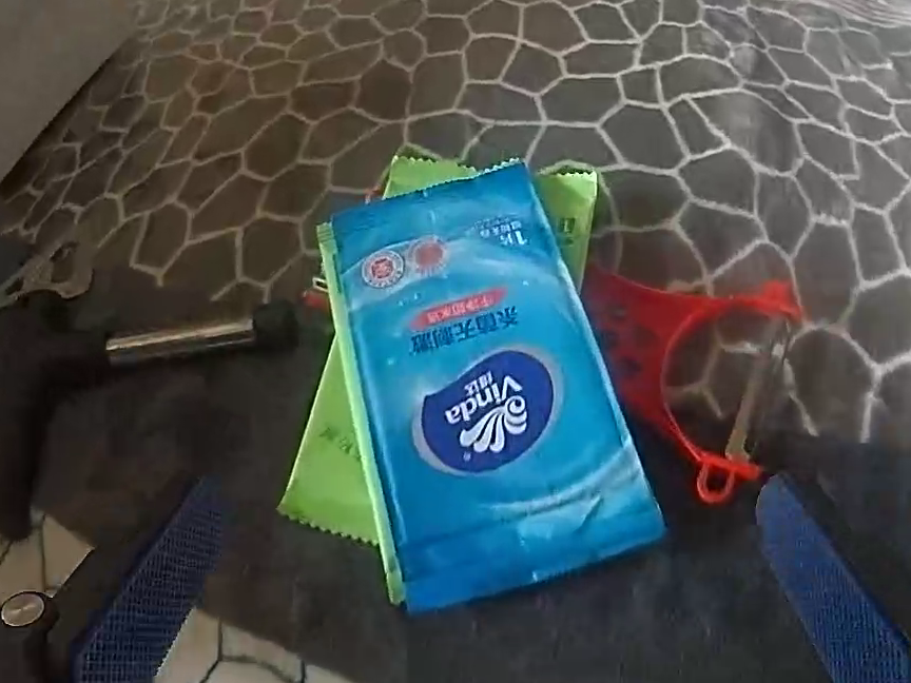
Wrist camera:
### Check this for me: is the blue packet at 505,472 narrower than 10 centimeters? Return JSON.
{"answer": true}

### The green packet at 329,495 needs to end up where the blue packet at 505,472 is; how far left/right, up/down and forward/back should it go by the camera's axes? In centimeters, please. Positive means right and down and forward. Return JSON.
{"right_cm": 4.7, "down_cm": -1.0, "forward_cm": -0.8}

